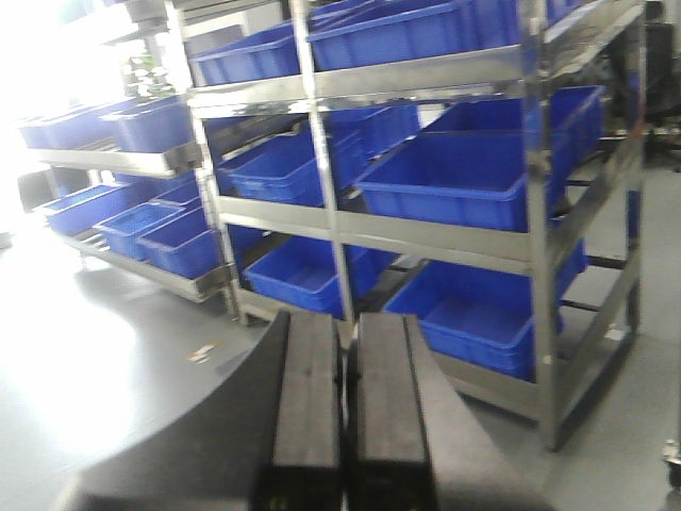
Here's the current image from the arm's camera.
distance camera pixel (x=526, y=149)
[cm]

about 112.9 centimetres

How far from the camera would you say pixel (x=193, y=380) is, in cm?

about 185.1 centimetres

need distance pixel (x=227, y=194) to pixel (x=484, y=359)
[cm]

about 115.3 centimetres

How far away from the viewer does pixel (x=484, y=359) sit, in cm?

about 138.9 centimetres

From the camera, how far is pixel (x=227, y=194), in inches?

about 81.0 inches

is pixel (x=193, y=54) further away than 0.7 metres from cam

yes

